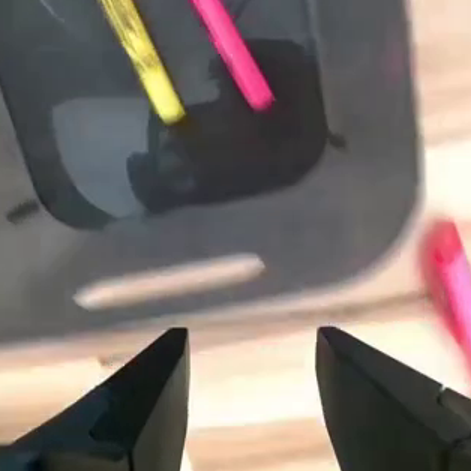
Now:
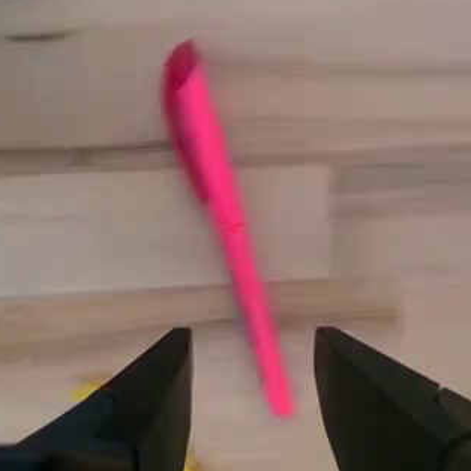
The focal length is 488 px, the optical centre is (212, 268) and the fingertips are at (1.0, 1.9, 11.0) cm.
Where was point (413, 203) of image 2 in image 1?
out of view
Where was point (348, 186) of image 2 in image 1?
out of view
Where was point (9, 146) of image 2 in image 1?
[290, 311]
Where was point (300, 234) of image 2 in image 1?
out of view
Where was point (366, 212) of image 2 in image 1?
out of view
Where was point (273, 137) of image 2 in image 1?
out of view
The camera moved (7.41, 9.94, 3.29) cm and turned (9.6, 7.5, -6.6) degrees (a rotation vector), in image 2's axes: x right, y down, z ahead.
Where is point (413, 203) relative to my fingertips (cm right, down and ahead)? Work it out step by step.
In image 1: out of view, so can't triangulate
Estimated depth ~ 18.2 cm
Right of the camera = (x - centre x) * depth / focal length = (413 - 212) * 18.2 / 488 = 7.5 cm
Down from the camera = (y - centre y) * depth / focal length = (203 - 268) * 18.2 / 488 = -2.4 cm
Offset = (right, down, depth) - fingertips = (7.5, -2.4, 18.2) - (1.0, 1.9, 11.0) = (6.5, -4.3, 7.2) cm
Between the fingers? no
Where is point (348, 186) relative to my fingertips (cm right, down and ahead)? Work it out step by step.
In image 1: out of view, so can't triangulate
Estimated depth ~ 18.0 cm
Right of the camera = (x - centre x) * depth / focal length = (348 - 212) * 18.0 / 488 = 5.0 cm
Down from the camera = (y - centre y) * depth / focal length = (186 - 268) * 18.0 / 488 = -3.0 cm
Offset = (right, down, depth) - fingertips = (5.0, -3.0, 18.0) - (1.0, 1.9, 11.0) = (4.0, -4.9, 7.0) cm
Between the fingers? no
